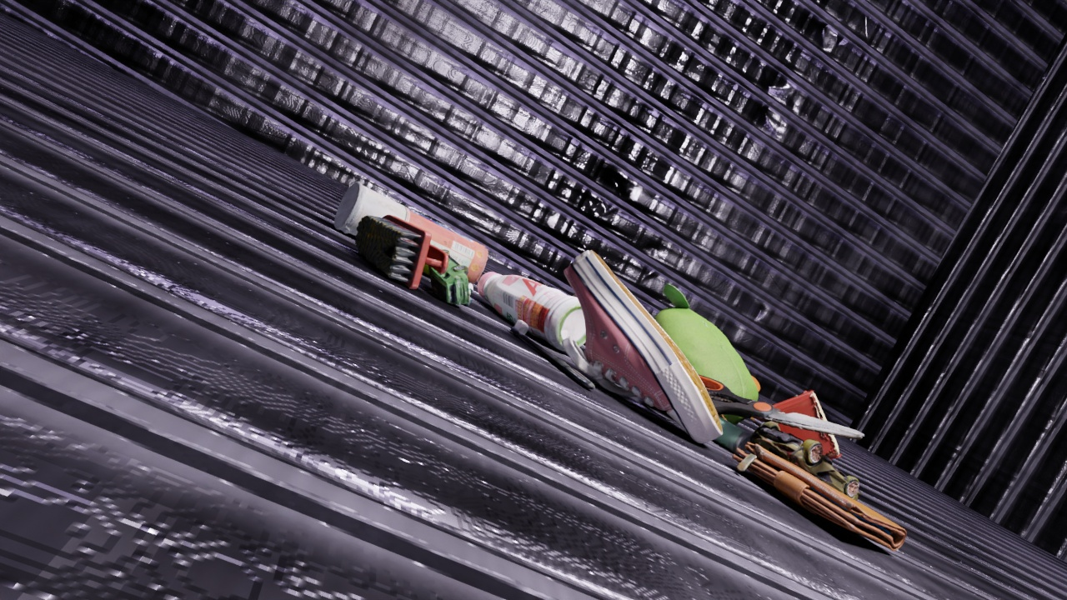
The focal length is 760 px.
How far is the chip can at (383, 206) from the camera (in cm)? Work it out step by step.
Edge pixels: (340, 202), (483, 272)
Real span parallel to the image plane ~ 22.7 cm
Span in the image = sqrt((483 - 340)**2 + (272 - 202)**2) = 159 px
Distance = focal length * real span / span in the image = 760 * 22.7 / 159 = 108.5 cm
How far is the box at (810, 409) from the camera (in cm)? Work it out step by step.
Edge pixels: (800, 394), (831, 460)
Real span parallel to the image plane ~ 9.3 cm
Span in the image = sqrt((831 - 800)**2 + (460 - 394)**2) = 73 px
Distance = focal length * real span / span in the image = 760 * 9.3 / 73 = 96.8 cm
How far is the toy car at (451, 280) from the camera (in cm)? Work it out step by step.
Edge pixels: (450, 258), (450, 304)
Real span parallel to the image plane ~ 5.3 cm
Span in the image = 304 - 258 = 46 px
Distance = focal length * real span / span in the image = 760 * 5.3 / 46 = 87.6 cm
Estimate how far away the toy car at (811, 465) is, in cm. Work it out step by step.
Edge pixels: (755, 429), (860, 486)
Real span parallel to the image plane ~ 13.0 cm
Span in the image = sqrt((860 - 755)**2 + (486 - 429)**2) = 119 px
Distance = focal length * real span / span in the image = 760 * 13.0 / 119 = 83.0 cm
